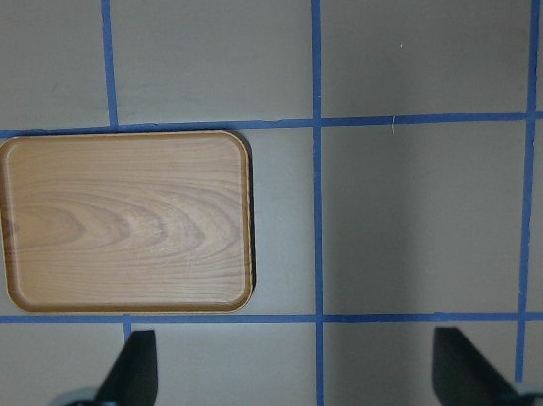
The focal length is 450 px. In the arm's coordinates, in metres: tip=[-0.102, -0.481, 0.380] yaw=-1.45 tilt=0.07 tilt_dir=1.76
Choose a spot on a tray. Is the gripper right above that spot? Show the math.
Tray: pixel (122, 223)
Spot straight below the gripper: (289, 189)
Error right in the picture ≈ -0.205 m
Error up in the picture ≈ -0.043 m
Picture right, in the arm's axes = (cos(yaw), sin(yaw)) = (cos(-1.45), sin(-1.45)) = (0.121, -0.993)
Picture up, in the arm's axes = (-sin(yaw), cos(yaw)) = (0.993, 0.121)
Move = error right × picture right + error up × picture up = -0.205 × (0.121, -0.993) + (-0.043) × (0.993, 0.121) = (-0.068, 0.198) m
Target = tip + move = (-0.102, -0.481) + (-0.068, 0.198) = (-0.170, -0.283) m
Length of the move = √((-0.068)² + 0.198²) = 0.209 m
Lined up (within 0.02 m)? 0.209 ≥ 0.02, so no
